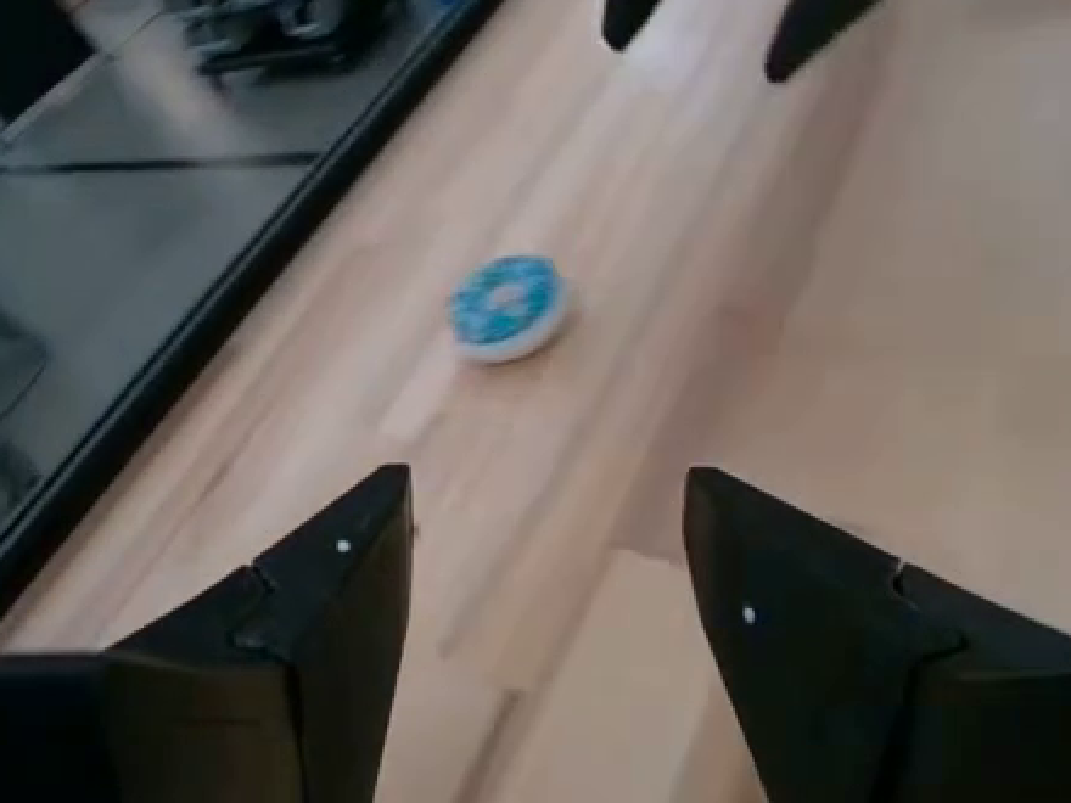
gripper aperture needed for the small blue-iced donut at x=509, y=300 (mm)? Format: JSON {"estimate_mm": 46}
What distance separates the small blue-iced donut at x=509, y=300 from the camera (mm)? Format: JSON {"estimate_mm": 305}
